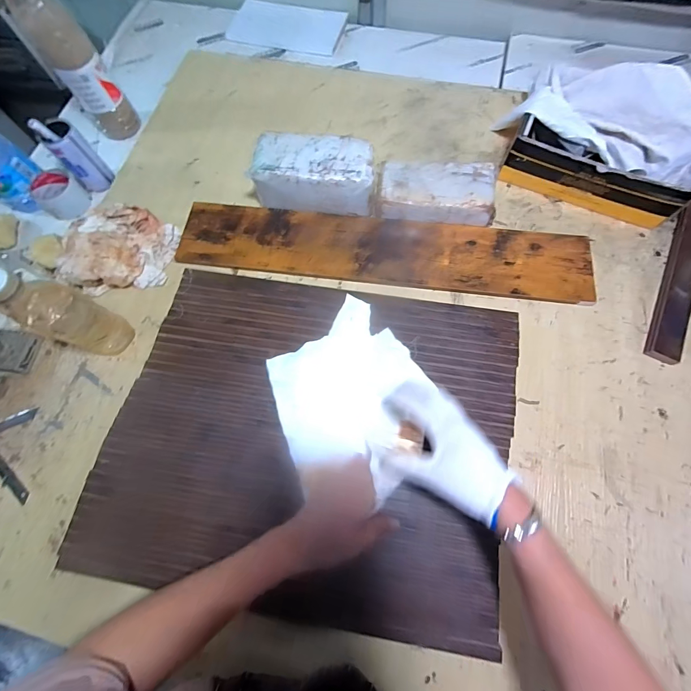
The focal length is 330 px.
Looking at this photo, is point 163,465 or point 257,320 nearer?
point 163,465

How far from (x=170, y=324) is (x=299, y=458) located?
11.90 inches

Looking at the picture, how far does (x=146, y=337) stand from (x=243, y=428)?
0.887ft

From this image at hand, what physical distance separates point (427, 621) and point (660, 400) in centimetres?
48.0

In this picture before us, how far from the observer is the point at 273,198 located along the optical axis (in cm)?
61.1

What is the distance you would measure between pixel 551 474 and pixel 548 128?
59.1 cm

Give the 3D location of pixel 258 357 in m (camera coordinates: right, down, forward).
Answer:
(-0.138, 0.019, 0.518)

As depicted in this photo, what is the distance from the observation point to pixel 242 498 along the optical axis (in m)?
0.445

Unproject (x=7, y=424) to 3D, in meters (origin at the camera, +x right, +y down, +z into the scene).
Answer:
(-0.556, 0.130, 0.538)

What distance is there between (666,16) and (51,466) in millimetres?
1592

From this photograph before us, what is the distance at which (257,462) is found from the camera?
459mm

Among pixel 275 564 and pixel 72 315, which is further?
pixel 72 315

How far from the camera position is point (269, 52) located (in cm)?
83.7

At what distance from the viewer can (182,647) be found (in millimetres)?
305

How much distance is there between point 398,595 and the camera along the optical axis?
415 mm

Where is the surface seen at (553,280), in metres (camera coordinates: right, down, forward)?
(0.360, -0.112, 0.564)

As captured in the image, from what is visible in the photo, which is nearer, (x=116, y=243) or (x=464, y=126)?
(x=116, y=243)

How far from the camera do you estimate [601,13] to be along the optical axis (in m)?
0.818

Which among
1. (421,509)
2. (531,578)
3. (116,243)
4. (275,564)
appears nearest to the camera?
(531,578)

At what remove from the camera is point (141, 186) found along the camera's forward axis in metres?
0.690

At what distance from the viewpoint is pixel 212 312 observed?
1.762 feet

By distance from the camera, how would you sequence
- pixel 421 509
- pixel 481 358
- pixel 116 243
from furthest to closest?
pixel 116 243
pixel 481 358
pixel 421 509

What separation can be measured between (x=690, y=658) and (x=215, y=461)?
66.3 centimetres
